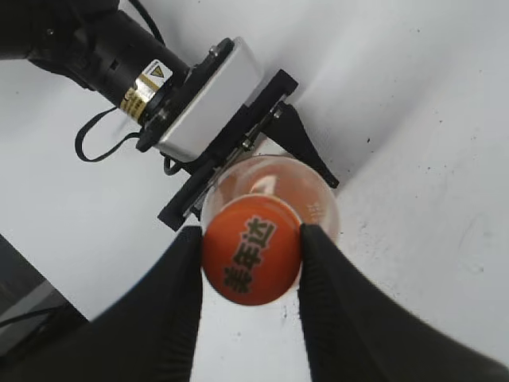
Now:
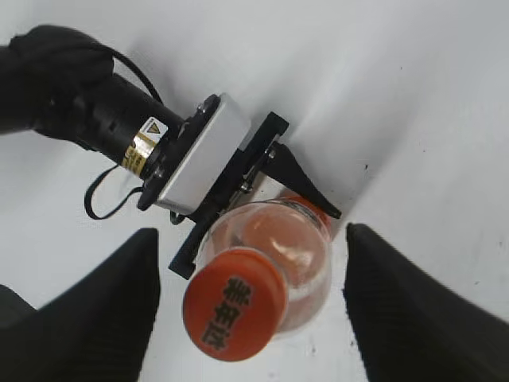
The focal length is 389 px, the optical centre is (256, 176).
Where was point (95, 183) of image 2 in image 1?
[89, 124]
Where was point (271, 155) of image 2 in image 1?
[276, 115]
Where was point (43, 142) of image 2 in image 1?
[35, 77]
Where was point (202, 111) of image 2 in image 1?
[214, 54]
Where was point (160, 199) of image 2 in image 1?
[162, 141]
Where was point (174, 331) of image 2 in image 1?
hidden
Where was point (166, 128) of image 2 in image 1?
[171, 73]
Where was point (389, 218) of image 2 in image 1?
[385, 192]
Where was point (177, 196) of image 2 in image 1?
[180, 140]
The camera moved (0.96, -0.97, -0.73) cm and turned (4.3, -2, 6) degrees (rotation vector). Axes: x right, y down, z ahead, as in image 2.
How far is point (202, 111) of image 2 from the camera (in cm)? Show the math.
Match in image 1: (214, 54)
Lens distortion: small
Corrected for the turn = (214, 54) rotated by (-4.3, 2, -6) degrees = (218, 90)
Parallax in y = 90 − 111 = -21 px
Pixels from centre = 90 − 176 = -86 px
Depth = (focal length × move down − pixels from centre × move ahead) / parallax = (389 × (-0.97) − (-86) × (-0.73)) / (-21) = (-377.33 − 62.78) / (-21) = -440.11 / (-21) = 21.0 cm
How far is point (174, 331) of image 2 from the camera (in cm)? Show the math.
Match in image 1: hidden, so can't triangulate
Estimated depth ≈ 37.3 cm
